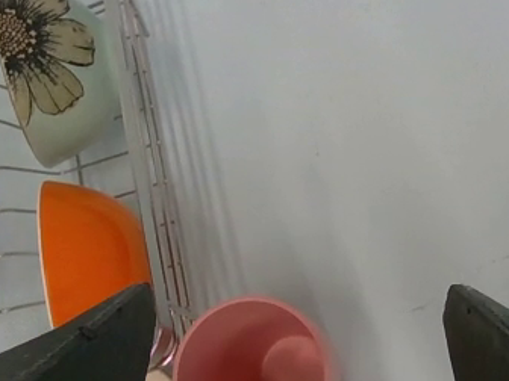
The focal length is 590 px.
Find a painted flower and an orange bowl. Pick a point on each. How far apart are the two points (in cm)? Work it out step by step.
Painted flower: pixel (38, 40), depth ≈ 33.0 cm
Orange bowl: pixel (91, 238), depth ≈ 30.2 cm
Offset in the image plane ≈ 11.6 cm
Depth offset = 33.0 - 30.2 = 2.8 cm
Total distance = √(offset in the image plane² + depth offset²) = √(11.6² + 2.8²) = 11.9 cm
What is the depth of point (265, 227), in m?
0.405
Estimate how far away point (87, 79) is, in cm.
34.6
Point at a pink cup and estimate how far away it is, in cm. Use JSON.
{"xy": [256, 374], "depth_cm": 37.1}
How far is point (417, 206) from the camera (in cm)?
38.5
